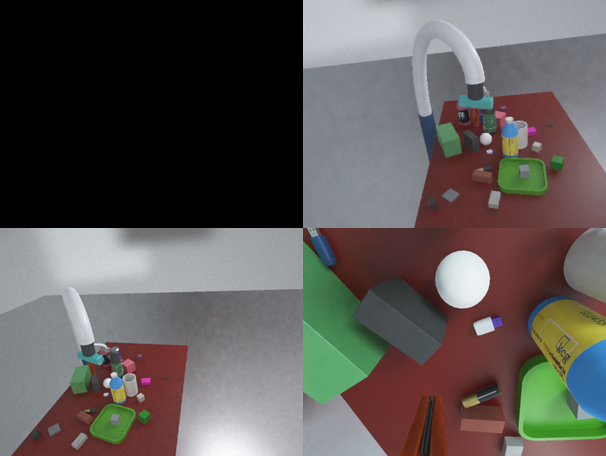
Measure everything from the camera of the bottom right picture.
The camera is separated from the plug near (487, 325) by 23.3 centimetres.
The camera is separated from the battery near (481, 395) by 28.5 centimetres.
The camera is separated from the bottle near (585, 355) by 13.1 centimetres.
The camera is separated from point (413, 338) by 17.4 centimetres.
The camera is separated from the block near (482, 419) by 29.1 centimetres.
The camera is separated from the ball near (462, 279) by 16.4 centimetres.
